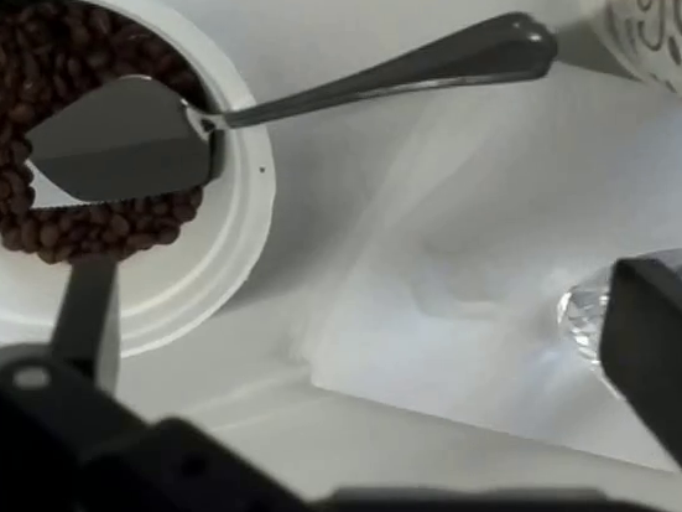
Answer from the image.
- how far the point at (x=289, y=87) from the point at (x=30, y=319)
(A) 5.5 inches
(B) 8.2 inches
(C) 3.7 inches
- (A) 5.5 inches
- How far does the camera sit from the point at (x=110, y=301)?
(A) 9.2 inches
(B) 15.6 inches
(C) 5.4 inches
(D) 3.2 inches
- (C) 5.4 inches
- distance from the point at (x=347, y=375) to the point at (x=315, y=301)?
(A) 0.9 inches
(B) 3.4 inches
(C) 1.8 inches
- (C) 1.8 inches
- how far away is the point at (x=30, y=319) from the camera in this shot
(A) 14.0 inches
(B) 7.6 inches
- (A) 14.0 inches
- How far is the point at (x=347, y=375) from where the picture was taken?
(A) 25.9 inches
(B) 11.2 inches
(C) 17.0 inches
- (C) 17.0 inches
- distance camera the point at (x=289, y=87)
(A) 26.7 inches
(B) 13.4 inches
- (B) 13.4 inches
- How far does the point at (x=395, y=181) lie from the point of view of this shot?
(A) 27.7 inches
(B) 14.7 inches
(C) 52.2 inches
- (B) 14.7 inches
